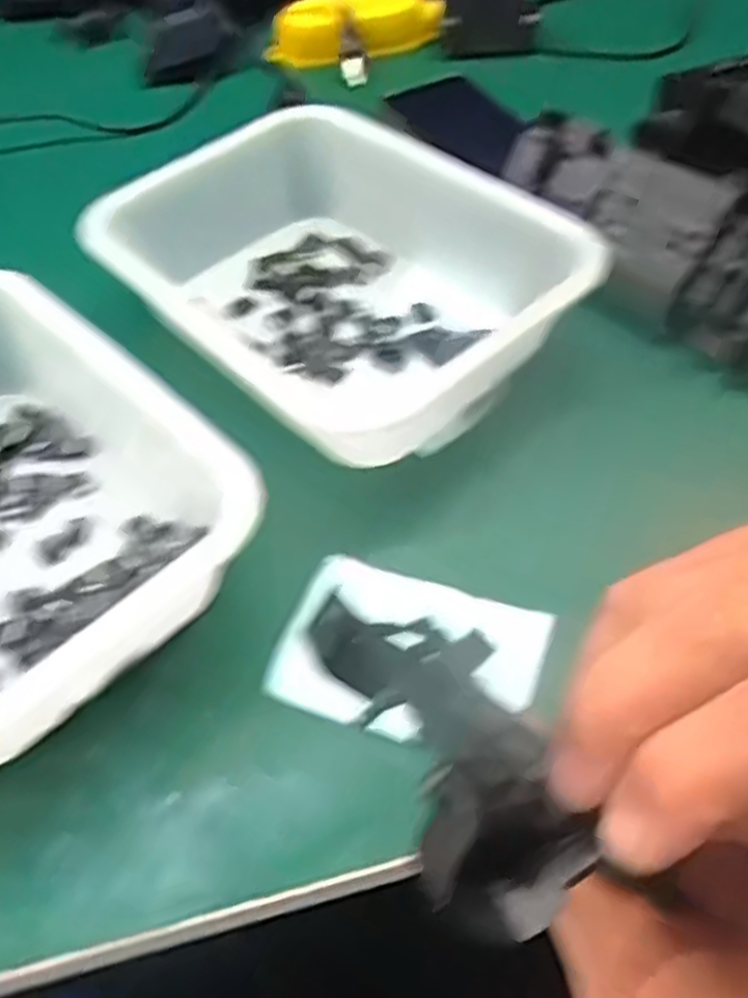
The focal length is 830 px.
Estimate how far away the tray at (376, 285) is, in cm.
45.9
